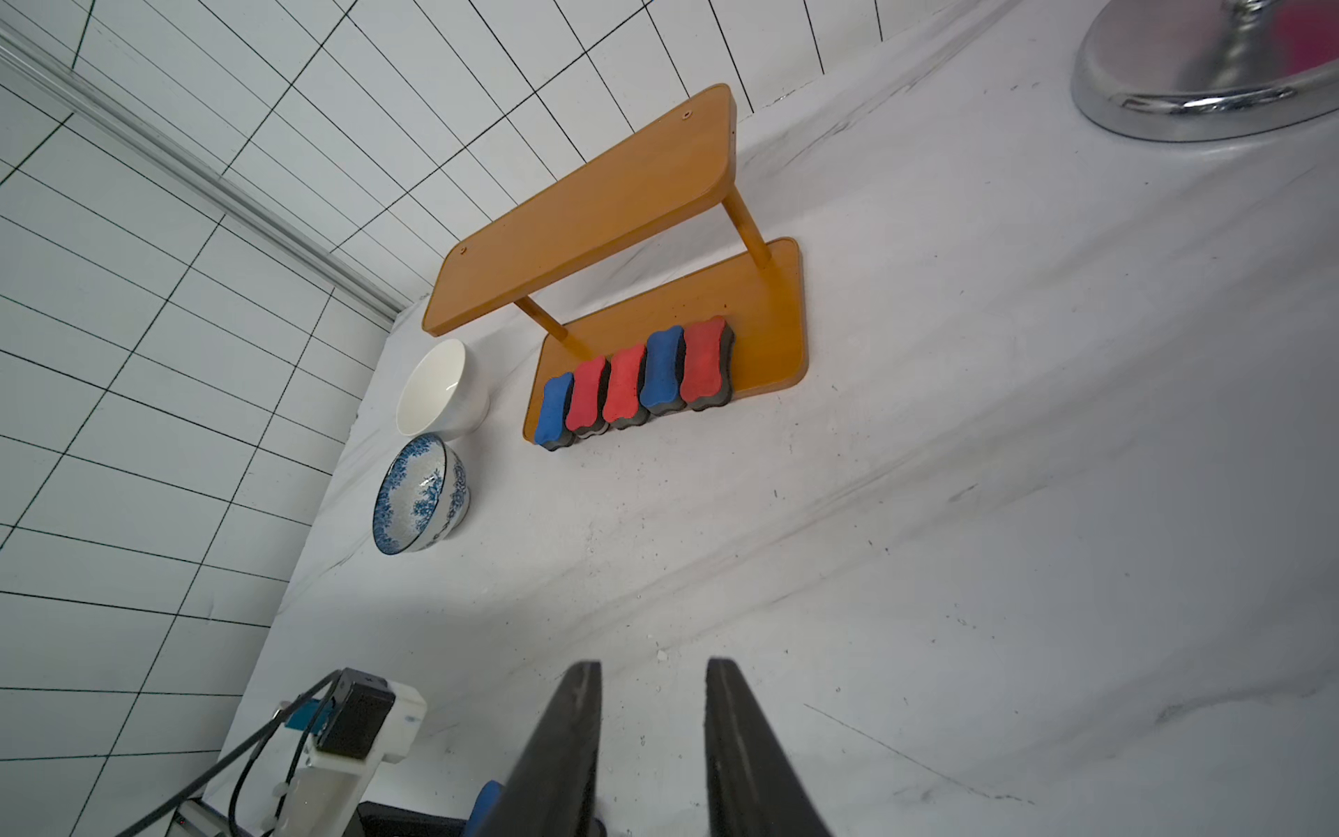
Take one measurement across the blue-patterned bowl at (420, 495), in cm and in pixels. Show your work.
Actual size ≈ 12.5 cm
Edge pixels: (375, 544), (457, 456)
Size in pixels = √((457 - 375)² + (544 - 456)²) = 120 px
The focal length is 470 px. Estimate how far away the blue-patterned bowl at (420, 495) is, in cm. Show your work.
Distance from the camera = focal length · actual size / size in pixels = 470 · 12.5 / 120 = 49.0 cm
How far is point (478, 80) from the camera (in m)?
0.557
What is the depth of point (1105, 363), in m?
0.252
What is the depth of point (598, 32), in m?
0.506
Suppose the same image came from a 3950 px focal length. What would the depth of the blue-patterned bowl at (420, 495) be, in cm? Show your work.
Distance from the camera = focal length · actual size / size in pixels = 3950 · 12.5 / 120 = 411.5 cm
